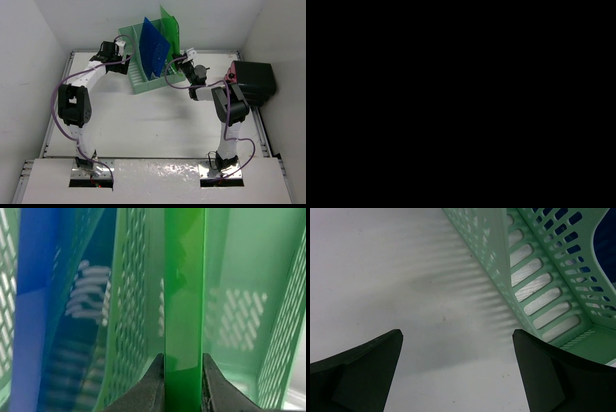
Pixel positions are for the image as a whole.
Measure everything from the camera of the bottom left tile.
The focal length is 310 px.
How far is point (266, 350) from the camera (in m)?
0.359
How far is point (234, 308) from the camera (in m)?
0.344
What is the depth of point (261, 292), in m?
0.329
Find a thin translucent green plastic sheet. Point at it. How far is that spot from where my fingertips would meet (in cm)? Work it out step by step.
Where the fingertips would meet: at (180, 362), depth ≈ 14.9 cm
Thin translucent green plastic sheet: at (184, 241), depth ≈ 9.5 cm
Forward = object depth − fingertip depth = 9.5 − 14.9 = -5.4 cm
Right of the fingertips ≈ 0.2 cm
Down from the fingertips ≈ -4.6 cm
Total distance = √(forward² + right² + down²) = √((-5.4)² + 0.2² + (-4.6)²) = 7.1 cm
